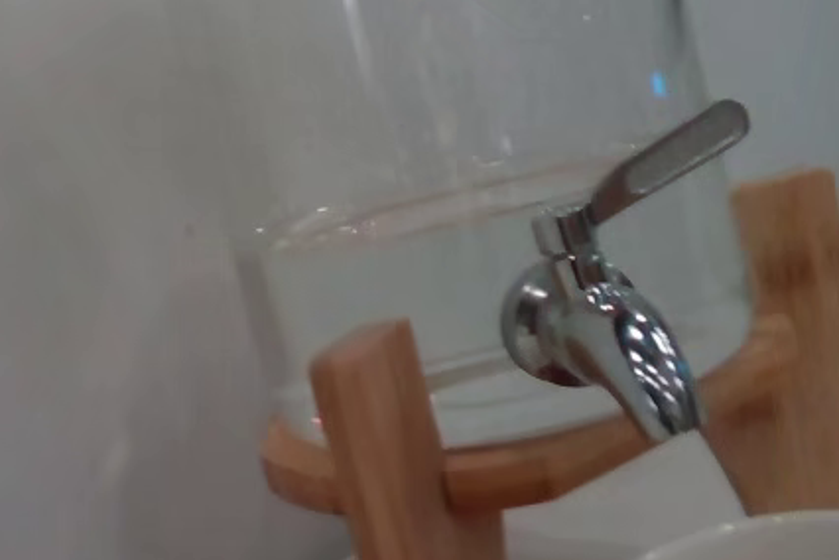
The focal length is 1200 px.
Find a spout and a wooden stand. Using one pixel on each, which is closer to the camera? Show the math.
Spout: pixel (611, 338), depth ~ 26.9 cm
Wooden stand: pixel (794, 440), depth ~ 37.3 cm
Compare the depths: 26.9 < 37.3
Closer: spout
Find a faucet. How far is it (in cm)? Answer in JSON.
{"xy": [576, 322], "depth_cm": 27.8}
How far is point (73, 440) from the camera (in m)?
0.449
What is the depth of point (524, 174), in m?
0.323
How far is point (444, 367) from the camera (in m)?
0.318
